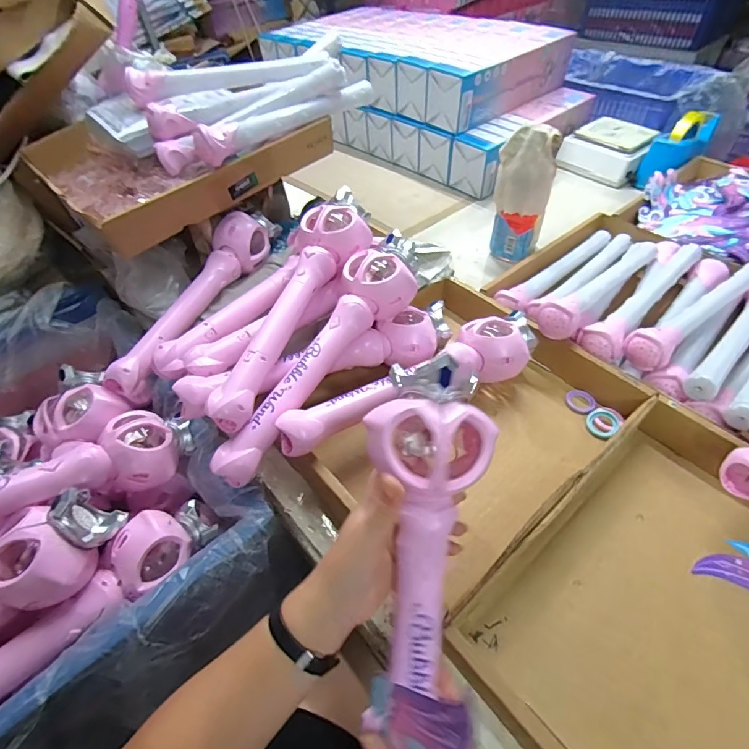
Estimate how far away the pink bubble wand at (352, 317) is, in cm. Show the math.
Opposite edges: (399, 259), (211, 468)
Physical size ≈ 34.7 cm
Size in pixels = √((399 − 211)² + (468 − 259)²) = 281 px
Focal length ≈ 420 px
Distance = focal length × physical size ÷ size in pixels = 420 × 34.7 ÷ 281 = 51.9 cm
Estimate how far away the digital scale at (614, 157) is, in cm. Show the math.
Opposite edges: (566, 136), (639, 163)
Physical size ≈ 18.2 cm
Size in pixels = √((639 − 566)² + (163 − 136)²) = 78 px
Distance = focal length × physical size ÷ size in pixels = 420 × 18.2 ÷ 78 = 98.0 cm
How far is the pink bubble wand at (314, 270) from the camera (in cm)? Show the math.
Opposite edges: (352, 208), (208, 415)
Physical size ≈ 31.9 cm
Size in pixels = √((352 − 208)² + (415 − 208)²) = 252 px
Distance = focal length × physical size ÷ size in pixels = 420 × 31.9 ÷ 252 = 53.2 cm
